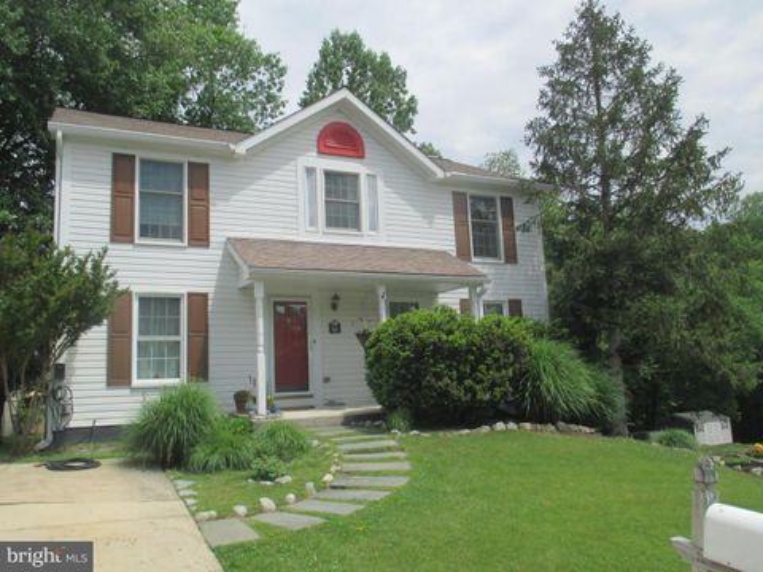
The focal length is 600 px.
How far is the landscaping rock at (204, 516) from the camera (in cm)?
534.4
